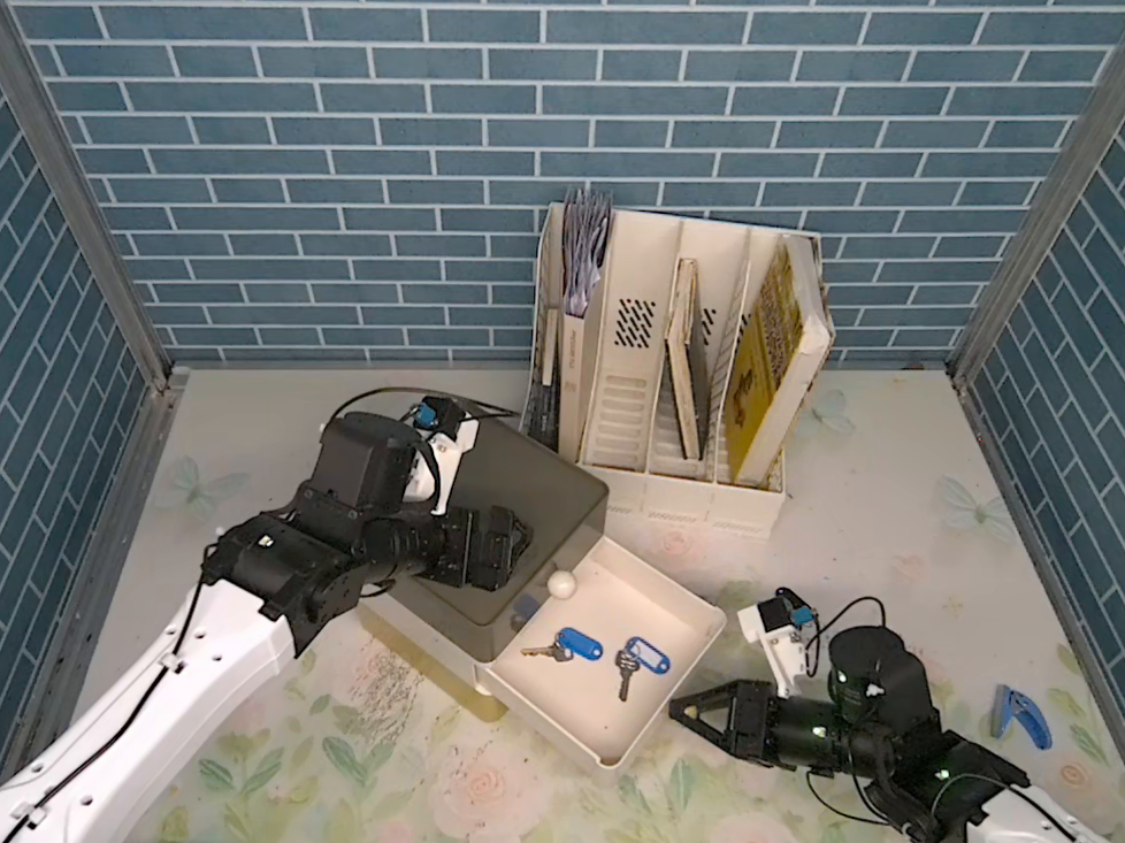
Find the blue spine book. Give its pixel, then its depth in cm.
(582, 269), 90.1 cm
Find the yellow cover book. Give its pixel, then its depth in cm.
(780, 304), 97.4 cm
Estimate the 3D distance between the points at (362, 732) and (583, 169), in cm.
69.3
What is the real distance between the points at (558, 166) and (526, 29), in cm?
17.0
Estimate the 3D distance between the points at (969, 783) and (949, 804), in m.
0.03
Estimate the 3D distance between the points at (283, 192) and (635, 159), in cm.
43.5
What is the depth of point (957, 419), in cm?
119.5
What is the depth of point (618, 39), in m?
0.91
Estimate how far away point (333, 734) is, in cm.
89.4
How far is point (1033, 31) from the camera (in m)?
0.91
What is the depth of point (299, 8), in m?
0.88
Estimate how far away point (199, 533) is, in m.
1.07
